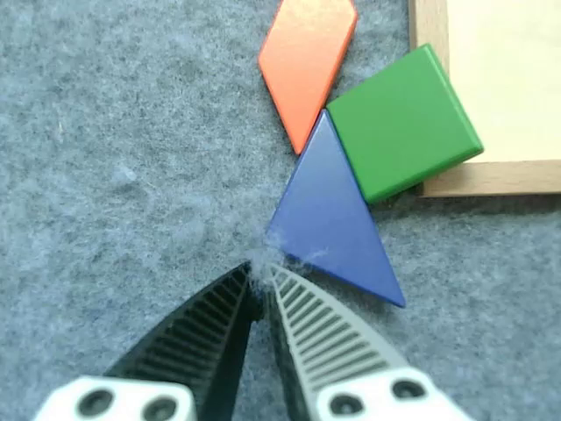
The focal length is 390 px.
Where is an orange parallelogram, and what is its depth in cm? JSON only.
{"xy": [306, 61], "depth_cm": 12.6}
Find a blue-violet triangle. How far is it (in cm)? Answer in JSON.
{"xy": [331, 218], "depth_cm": 12.0}
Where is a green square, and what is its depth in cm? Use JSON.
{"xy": [404, 122], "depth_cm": 11.5}
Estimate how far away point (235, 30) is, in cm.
13.7
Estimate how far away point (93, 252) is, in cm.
13.7
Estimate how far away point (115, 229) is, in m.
0.137
